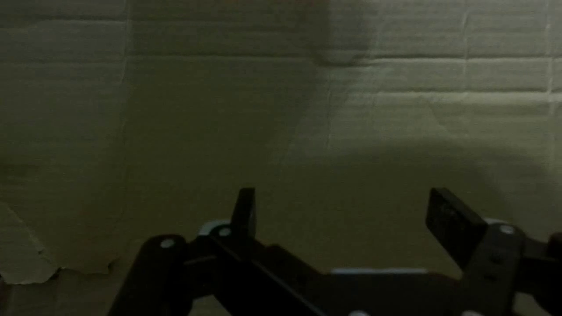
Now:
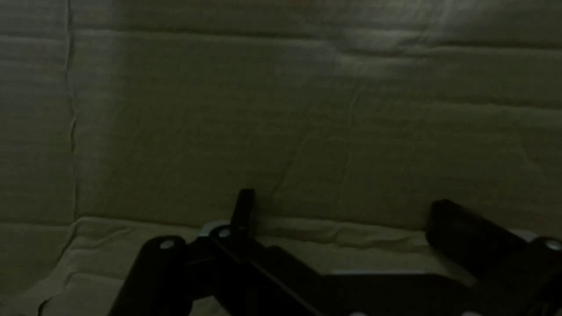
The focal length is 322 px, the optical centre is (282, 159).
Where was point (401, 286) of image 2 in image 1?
on the gripper
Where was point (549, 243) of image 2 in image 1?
on the gripper
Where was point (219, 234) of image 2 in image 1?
on the gripper
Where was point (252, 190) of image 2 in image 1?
on the gripper
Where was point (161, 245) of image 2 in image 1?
on the gripper
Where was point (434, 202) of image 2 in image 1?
on the gripper
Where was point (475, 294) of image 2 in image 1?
on the gripper
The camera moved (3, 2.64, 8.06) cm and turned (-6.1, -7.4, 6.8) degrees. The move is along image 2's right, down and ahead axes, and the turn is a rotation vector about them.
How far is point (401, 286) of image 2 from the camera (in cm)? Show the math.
Same point in image 1: it moves with the camera, so can't triangulate
Estimated depth ≈ 9.0 cm
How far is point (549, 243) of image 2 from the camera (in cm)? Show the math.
Same point in image 1: it moves with the camera, so can't triangulate
Estimated depth ≈ 11.3 cm
